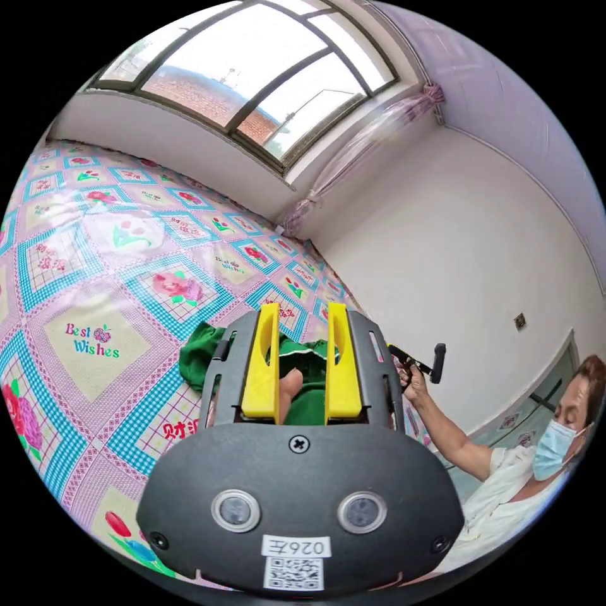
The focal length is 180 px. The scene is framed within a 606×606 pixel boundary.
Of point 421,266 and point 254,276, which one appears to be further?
point 421,266

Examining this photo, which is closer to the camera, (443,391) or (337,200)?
(443,391)

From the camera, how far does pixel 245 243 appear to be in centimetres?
87.8

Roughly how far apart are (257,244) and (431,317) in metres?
1.374

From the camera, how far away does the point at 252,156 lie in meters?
0.995

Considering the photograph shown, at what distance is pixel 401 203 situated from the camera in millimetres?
1369

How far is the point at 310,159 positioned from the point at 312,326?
144.4cm

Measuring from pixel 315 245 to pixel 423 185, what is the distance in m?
1.311

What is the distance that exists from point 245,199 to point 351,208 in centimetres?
107.5

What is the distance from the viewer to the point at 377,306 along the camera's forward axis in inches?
58.25

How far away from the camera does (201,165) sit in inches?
34.69

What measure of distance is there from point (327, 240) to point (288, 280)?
108.2 centimetres

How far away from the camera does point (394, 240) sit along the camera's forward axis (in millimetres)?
1415

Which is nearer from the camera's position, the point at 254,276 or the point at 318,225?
the point at 254,276

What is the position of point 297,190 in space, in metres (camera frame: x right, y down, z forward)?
(-0.067, -1.048, 1.409)

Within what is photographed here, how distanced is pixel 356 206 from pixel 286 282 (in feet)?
4.355

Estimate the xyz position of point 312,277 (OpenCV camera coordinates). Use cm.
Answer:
(5.2, -21.6, 128.5)

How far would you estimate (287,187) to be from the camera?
1335 millimetres

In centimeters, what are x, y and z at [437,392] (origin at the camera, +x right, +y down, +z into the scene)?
(104.9, 68.0, 108.1)

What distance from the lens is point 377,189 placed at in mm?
1511

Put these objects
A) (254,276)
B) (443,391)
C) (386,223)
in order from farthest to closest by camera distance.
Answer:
(386,223) > (443,391) > (254,276)

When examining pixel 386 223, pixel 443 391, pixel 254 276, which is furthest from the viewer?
pixel 386 223

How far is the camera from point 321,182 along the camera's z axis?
53.57 inches
